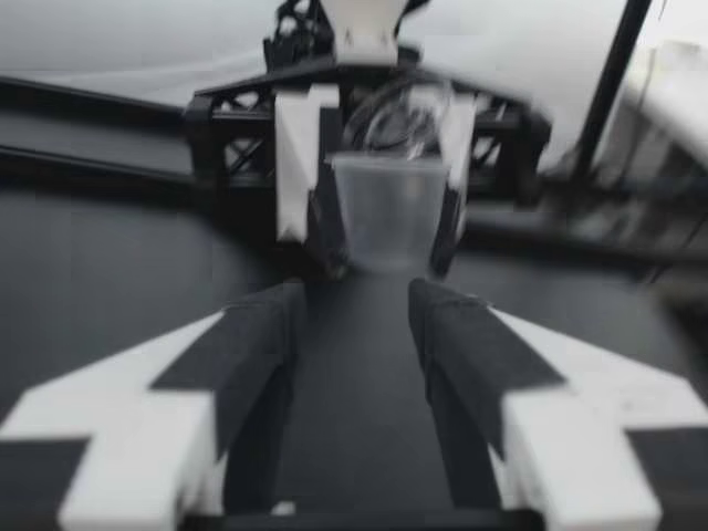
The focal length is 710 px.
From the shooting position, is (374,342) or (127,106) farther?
(127,106)

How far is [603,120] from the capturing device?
2.538 ft

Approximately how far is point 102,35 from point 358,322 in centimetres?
57.1

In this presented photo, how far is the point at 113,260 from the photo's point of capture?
21.08 inches

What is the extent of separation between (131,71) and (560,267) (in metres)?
0.588

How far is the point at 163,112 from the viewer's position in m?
0.770

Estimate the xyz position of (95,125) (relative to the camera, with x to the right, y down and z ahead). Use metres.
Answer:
(-0.294, -0.143, 0.739)

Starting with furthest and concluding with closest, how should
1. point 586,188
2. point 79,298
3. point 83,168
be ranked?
point 586,188 → point 83,168 → point 79,298

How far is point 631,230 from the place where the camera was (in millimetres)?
751

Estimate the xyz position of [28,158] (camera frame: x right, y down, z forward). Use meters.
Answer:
(-0.308, -0.092, 0.625)

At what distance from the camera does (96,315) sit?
47.7 cm

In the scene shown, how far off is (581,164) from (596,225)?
90mm

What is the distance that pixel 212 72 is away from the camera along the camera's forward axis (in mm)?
907

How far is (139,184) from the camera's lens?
2.095ft

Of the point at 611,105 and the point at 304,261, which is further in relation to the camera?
the point at 611,105

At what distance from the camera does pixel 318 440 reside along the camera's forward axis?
1.351ft

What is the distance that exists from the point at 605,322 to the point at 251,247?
0.974ft

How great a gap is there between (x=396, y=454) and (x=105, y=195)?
0.366 metres

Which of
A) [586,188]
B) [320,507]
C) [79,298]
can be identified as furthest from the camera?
[586,188]

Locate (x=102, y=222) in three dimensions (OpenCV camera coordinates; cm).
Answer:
(-22.5, -3.2, 58.0)

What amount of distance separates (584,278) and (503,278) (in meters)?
0.081

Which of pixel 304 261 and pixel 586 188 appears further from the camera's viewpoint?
pixel 586 188

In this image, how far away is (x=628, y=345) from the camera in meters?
0.551
